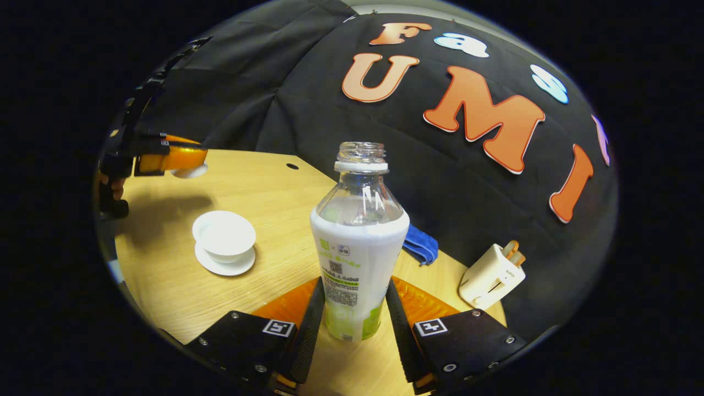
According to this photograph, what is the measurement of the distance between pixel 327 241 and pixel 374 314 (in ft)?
0.293

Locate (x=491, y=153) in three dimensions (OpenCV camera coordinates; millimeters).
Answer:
(395, -157, 369)

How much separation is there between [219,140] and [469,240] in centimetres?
121.6

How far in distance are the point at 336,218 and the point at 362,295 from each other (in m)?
0.060

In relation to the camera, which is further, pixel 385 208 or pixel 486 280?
pixel 486 280

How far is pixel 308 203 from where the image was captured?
0.434 m

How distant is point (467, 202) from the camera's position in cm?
44.7

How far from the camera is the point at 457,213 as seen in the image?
46.7 cm

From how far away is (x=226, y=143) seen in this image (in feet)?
2.323

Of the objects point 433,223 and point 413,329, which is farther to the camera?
point 433,223

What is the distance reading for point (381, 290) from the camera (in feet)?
0.339

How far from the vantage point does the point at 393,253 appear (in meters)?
0.088

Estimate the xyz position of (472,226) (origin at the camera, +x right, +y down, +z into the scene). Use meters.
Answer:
(0.363, 0.084, 0.443)

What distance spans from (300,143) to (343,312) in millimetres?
727

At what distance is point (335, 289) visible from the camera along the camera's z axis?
9.8 centimetres

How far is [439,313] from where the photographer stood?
0.075 metres

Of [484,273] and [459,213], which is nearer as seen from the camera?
[484,273]

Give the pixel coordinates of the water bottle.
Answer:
[359, 247]

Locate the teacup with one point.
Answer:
[224, 235]
